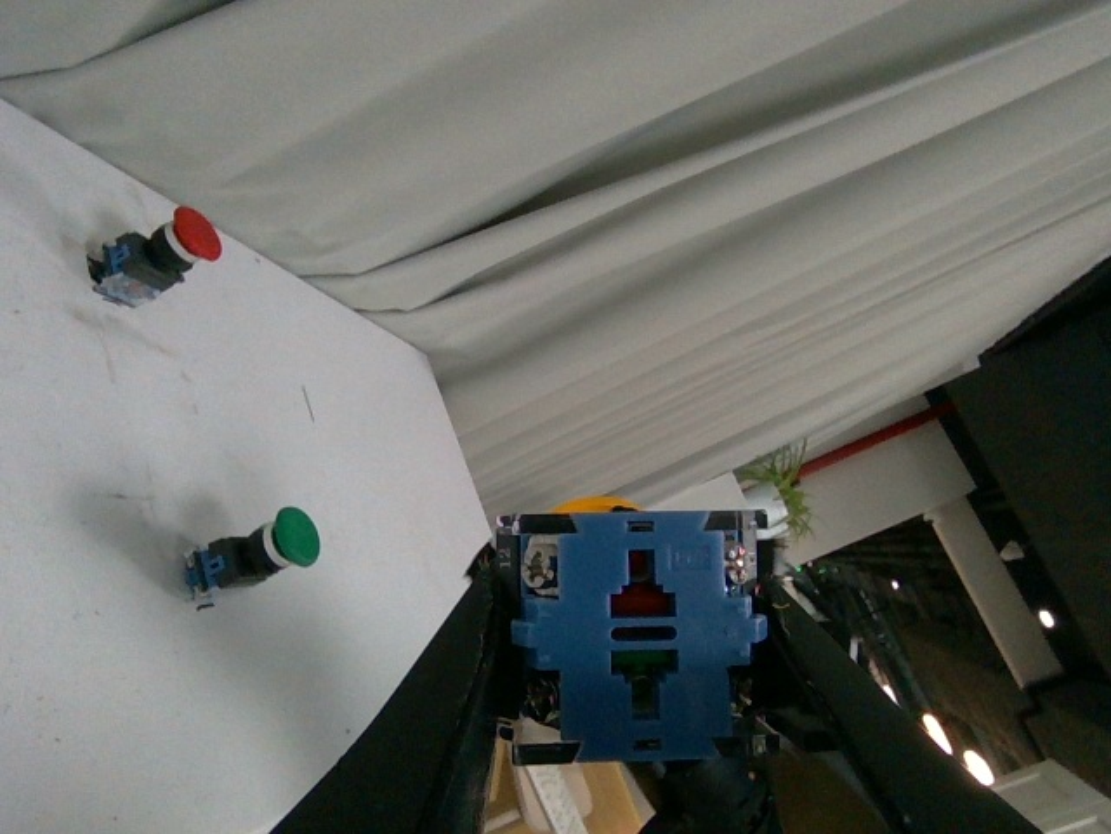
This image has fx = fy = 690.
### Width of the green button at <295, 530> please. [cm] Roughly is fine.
3

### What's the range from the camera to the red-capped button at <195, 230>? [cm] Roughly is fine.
45

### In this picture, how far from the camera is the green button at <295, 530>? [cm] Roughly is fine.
41

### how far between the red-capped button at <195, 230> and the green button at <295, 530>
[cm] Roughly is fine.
21

